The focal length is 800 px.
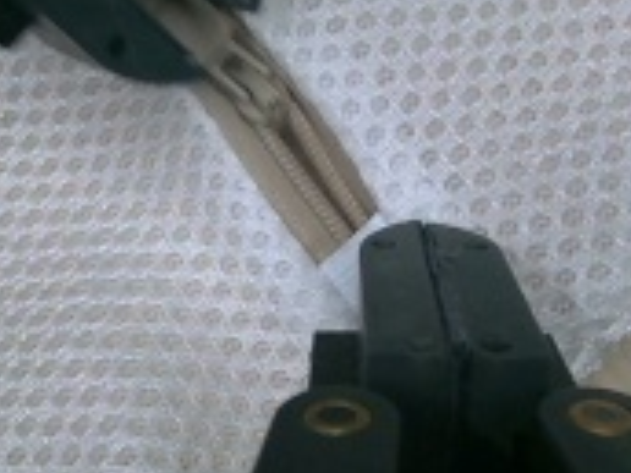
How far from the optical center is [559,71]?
0.10 m

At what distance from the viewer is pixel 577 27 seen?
102 millimetres

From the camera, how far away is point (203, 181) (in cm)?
11.7

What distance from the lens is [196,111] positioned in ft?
0.39

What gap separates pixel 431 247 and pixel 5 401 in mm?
62

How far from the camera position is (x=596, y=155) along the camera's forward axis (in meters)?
0.10

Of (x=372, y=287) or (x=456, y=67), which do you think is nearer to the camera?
(x=372, y=287)

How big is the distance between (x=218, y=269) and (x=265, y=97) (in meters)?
0.03

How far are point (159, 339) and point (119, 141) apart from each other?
0.095ft

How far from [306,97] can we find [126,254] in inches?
1.34

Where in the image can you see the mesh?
(607, 27)

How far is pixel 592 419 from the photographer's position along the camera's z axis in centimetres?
6.2

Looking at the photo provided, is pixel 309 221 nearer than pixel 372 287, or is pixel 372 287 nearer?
pixel 372 287

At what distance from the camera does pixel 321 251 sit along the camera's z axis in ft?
0.34

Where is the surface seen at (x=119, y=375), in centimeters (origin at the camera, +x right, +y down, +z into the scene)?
(-2.6, 1.8, 10.6)

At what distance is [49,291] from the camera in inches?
4.36

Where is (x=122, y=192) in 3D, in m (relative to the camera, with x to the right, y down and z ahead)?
(-0.026, -0.006, 0.111)

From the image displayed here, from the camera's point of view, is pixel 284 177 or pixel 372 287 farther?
pixel 284 177
